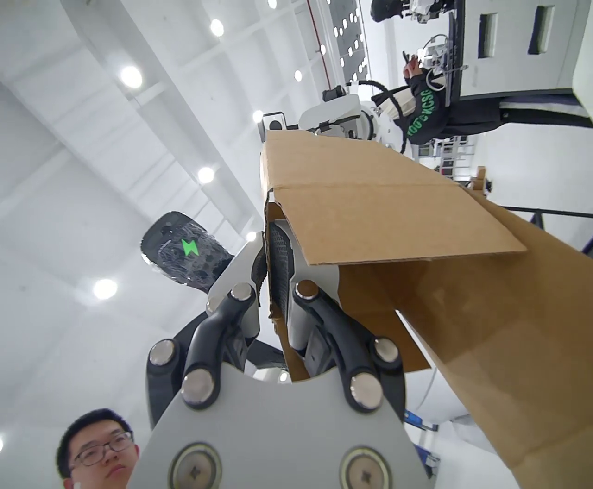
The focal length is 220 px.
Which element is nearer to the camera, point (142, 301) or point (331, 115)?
point (331, 115)

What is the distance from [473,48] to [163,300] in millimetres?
3637

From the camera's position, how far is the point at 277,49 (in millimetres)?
4319

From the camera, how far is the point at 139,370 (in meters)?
2.896

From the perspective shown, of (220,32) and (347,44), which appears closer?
(220,32)

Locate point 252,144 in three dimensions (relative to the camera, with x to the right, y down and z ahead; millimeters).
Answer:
(-590, -1668, 3966)

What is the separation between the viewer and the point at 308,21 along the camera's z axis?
4.969 meters

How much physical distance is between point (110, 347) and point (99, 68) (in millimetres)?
3160

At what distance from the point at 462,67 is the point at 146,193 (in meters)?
2.972

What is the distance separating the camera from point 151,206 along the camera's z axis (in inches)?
105.51

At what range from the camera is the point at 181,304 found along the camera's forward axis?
3.275 metres

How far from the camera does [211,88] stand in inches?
129.19

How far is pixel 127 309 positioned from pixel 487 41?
11.994 ft

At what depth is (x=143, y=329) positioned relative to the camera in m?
2.902

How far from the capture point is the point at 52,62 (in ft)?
6.138

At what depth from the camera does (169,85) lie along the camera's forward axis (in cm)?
278.8

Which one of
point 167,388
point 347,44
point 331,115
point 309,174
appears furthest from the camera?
point 347,44

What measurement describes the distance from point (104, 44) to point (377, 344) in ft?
12.846

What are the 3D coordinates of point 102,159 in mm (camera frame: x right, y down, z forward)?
(-1914, -829, 2270)

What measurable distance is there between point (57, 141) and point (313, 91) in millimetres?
5135

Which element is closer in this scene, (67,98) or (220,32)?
(67,98)

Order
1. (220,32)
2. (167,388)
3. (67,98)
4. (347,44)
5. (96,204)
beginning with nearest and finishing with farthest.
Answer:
(167,388), (67,98), (96,204), (220,32), (347,44)

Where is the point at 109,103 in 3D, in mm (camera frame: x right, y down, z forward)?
(-1866, -1444, 2270)
